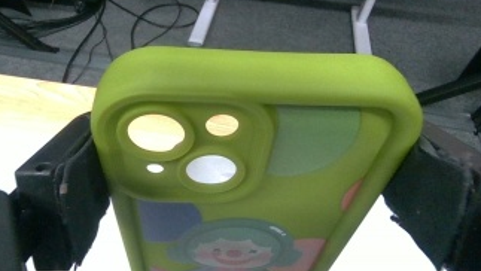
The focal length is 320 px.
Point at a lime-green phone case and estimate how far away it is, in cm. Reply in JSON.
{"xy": [253, 142], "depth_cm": 7.4}
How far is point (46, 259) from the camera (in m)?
0.069
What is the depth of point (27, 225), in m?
0.065
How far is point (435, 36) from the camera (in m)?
1.584
